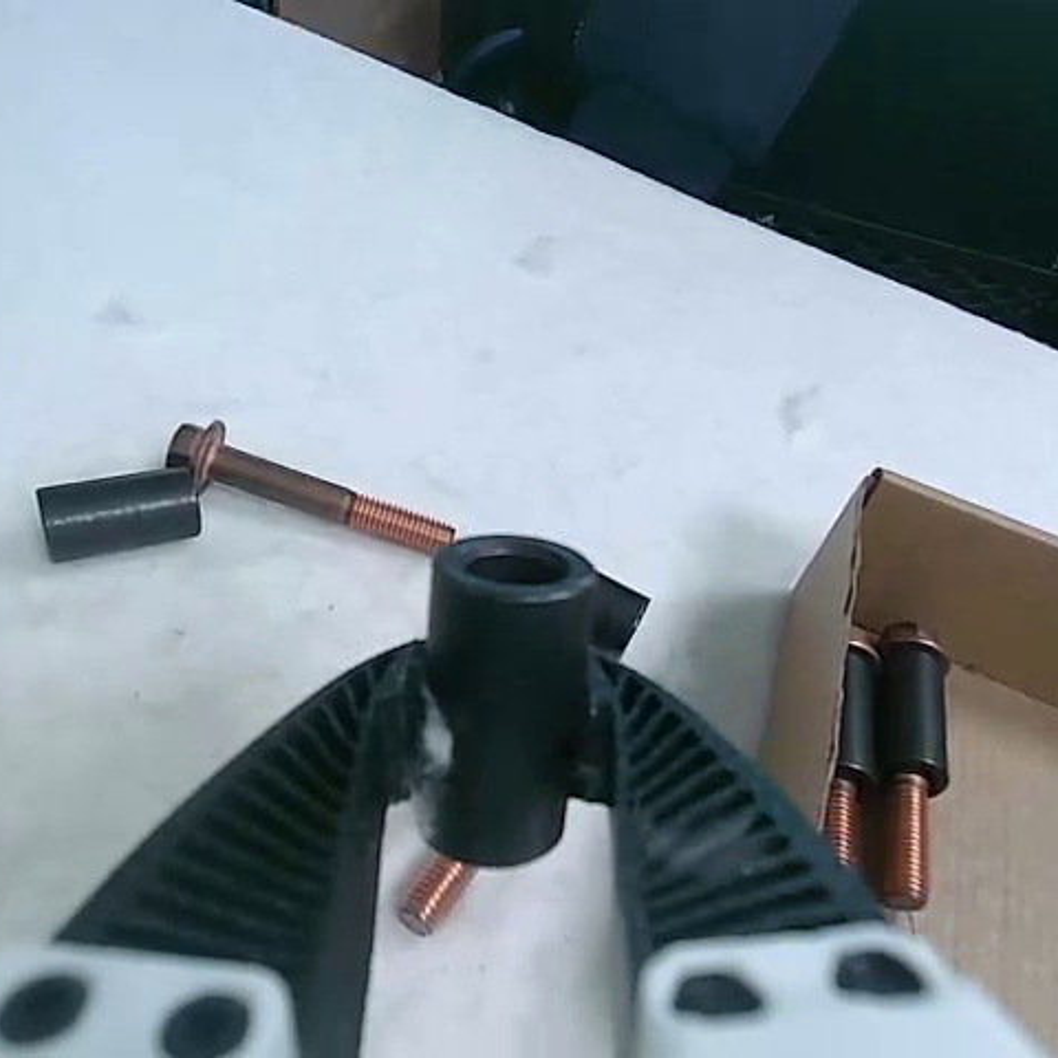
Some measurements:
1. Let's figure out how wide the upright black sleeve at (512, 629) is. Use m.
0.020 meters
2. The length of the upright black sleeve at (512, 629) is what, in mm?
44 millimeters
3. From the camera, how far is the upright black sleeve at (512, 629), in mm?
119 millimeters
